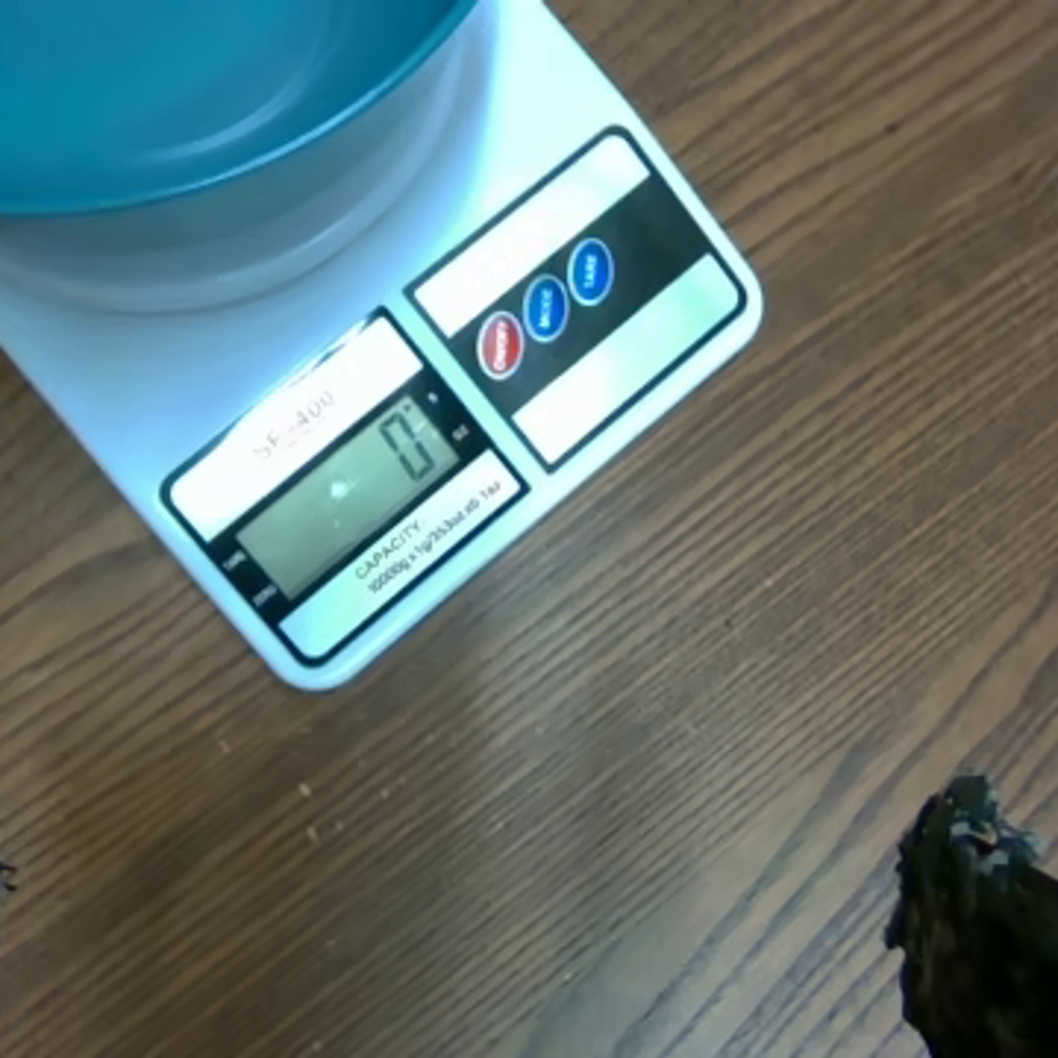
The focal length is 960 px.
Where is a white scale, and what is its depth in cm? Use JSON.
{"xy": [345, 386], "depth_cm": 22.1}
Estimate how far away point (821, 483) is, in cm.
25.0
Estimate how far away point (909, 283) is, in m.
0.255
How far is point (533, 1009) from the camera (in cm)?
23.6
